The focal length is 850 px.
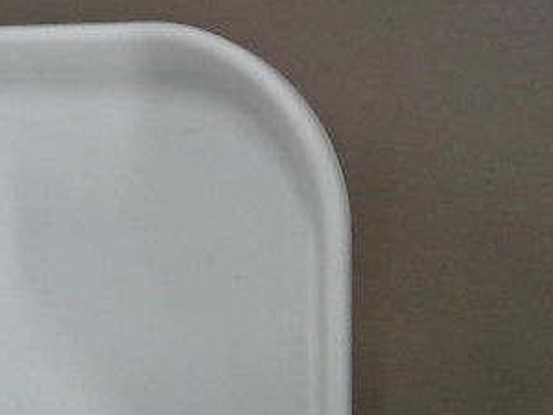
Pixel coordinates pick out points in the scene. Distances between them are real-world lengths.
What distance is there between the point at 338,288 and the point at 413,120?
39 millimetres

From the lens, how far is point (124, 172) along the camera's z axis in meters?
0.147

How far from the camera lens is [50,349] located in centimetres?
15.1

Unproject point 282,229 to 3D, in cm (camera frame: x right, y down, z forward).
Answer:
(0.1, 0.4, 14.3)

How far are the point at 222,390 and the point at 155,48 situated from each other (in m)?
0.058

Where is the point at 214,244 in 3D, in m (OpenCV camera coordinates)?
(-0.010, 0.006, 0.146)

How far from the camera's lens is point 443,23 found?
16.1 centimetres

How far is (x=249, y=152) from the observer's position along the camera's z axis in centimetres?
14.2

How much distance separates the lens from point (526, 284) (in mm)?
166

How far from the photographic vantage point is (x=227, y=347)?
0.146m

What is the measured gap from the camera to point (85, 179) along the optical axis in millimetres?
148

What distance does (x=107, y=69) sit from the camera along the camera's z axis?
143mm

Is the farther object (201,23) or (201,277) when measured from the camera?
(201,23)

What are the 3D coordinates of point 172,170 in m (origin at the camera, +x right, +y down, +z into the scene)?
(-0.018, -0.006, 0.146)

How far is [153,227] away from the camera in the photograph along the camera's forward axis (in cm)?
14.7

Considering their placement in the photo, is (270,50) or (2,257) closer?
(2,257)

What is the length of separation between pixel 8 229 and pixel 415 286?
3.11 inches

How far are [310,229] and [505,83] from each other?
49 millimetres

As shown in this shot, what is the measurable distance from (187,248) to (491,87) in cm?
6.5

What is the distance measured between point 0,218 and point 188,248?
35 millimetres

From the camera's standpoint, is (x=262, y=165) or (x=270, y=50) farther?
(x=270, y=50)
